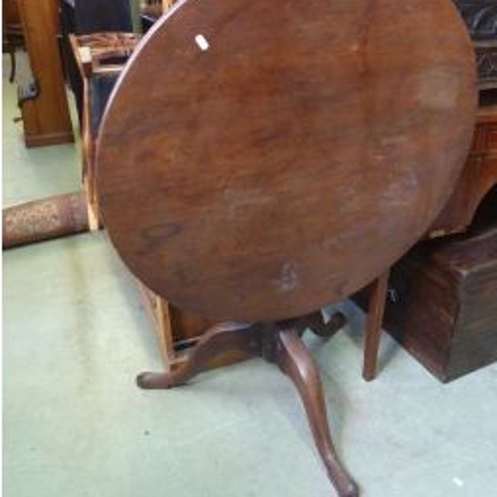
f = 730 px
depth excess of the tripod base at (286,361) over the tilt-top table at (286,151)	0.40 m
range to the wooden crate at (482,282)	1.82 m
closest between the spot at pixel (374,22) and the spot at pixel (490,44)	the spot at pixel (374,22)
